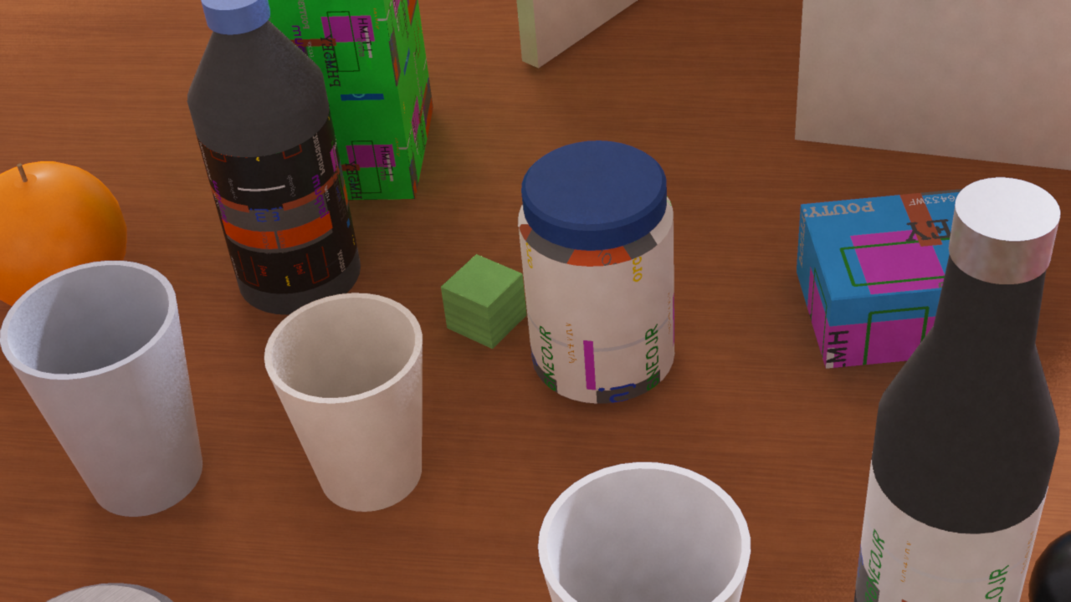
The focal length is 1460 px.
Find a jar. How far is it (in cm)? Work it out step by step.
Location: (598, 271)
Endpoints: (594, 140), (597, 403)
Size in pixels = sqrt((597 - 594)**2 + (403 - 140)**2) = 263 px
Physical size ~ 12.5 cm
Distance from the camera = focal length * physical size / size in pixels = 1460 * 12.5 / 263 = 69.4 cm
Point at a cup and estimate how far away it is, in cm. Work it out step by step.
Location: (121, 402)
Endpoints: (58, 272), (193, 487)
Size in pixels = sqrt((193 - 58)**2 + (487 - 272)**2) = 254 px
Physical size ~ 11.6 cm
Distance from the camera = focal length * physical size / size in pixels = 1460 * 11.6 / 254 = 66.7 cm
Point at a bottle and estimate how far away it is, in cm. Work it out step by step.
Location: (272, 161)
Endpoints: (205, 165), (336, 138)
Size in pixels = sqrt((336 - 205)**2 + (165 - 138)**2) = 134 px
Physical size ~ 6.5 cm
Distance from the camera = focal length * physical size / size in pixels = 1460 * 6.5 / 134 = 70.8 cm
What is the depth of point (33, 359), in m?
0.644
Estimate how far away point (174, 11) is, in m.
1.013
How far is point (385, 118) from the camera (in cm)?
79.8
